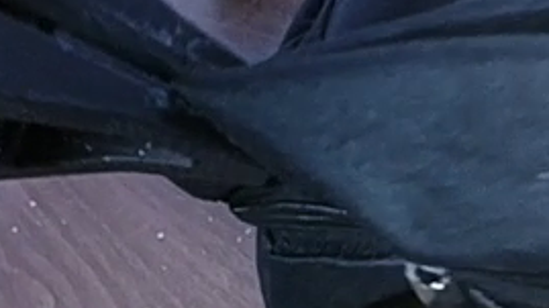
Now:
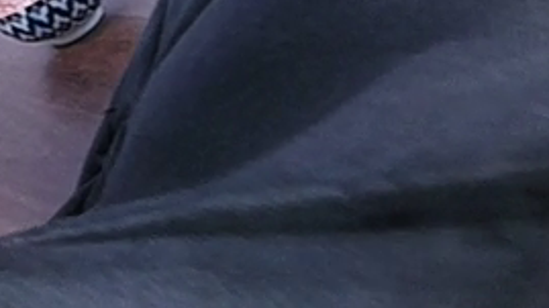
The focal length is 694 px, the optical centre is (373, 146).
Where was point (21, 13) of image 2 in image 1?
out of view
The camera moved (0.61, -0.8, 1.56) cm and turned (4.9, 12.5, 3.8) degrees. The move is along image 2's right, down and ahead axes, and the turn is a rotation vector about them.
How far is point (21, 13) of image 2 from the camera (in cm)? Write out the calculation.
Same point in image 1: out of view, so can't triangulate
Estimated depth ≈ 44.6 cm
